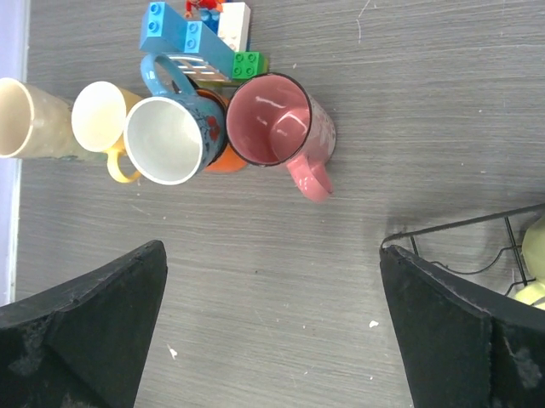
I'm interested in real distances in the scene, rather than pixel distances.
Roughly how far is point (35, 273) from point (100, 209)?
175 millimetres

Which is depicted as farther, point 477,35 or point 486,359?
point 477,35

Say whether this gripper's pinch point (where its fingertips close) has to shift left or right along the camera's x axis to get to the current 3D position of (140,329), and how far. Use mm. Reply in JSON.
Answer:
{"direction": "left", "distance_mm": 44}

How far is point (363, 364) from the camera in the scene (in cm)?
42.1

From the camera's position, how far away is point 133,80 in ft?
1.76

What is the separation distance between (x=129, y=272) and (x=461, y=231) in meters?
0.37

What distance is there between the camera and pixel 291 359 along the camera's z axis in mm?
451

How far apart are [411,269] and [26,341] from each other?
101mm

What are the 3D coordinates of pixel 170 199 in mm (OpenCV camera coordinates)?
(-141, -6, 513)

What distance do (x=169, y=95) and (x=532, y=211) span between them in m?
0.37

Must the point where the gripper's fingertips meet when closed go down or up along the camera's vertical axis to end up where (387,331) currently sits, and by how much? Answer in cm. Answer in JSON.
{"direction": "down", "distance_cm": 12.4}

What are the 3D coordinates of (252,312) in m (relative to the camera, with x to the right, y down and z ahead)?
(-0.025, 0.139, 0.470)

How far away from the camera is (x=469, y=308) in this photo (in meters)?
0.08

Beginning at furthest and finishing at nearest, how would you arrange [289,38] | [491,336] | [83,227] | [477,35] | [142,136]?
[83,227]
[289,38]
[477,35]
[142,136]
[491,336]

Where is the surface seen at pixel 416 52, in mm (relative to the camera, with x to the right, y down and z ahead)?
(159, -167, 402)

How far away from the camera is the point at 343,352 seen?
429 millimetres

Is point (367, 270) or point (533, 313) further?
point (367, 270)

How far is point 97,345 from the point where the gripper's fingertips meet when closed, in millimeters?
73

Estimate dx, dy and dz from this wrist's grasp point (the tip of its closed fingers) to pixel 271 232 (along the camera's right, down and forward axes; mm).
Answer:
(-1, 16, 312)

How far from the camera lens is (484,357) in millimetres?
74

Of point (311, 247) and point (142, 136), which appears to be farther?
point (311, 247)

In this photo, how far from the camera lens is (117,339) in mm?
105

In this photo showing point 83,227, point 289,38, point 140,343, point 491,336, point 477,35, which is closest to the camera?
point 491,336

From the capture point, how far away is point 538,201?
0.36m

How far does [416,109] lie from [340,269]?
0.655 ft

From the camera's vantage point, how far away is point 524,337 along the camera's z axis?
0.204 feet

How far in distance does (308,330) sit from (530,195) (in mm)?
283
